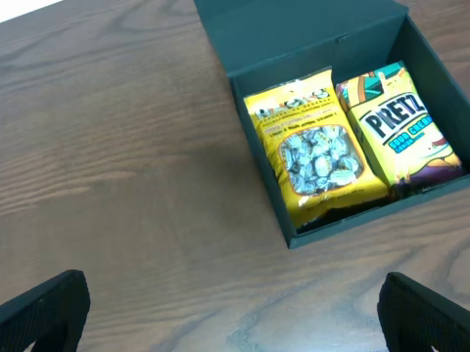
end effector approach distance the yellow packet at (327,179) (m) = 0.229
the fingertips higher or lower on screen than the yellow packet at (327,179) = lower
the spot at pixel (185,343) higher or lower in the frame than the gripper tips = lower
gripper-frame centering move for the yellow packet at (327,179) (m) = right 0.102, down 0.078
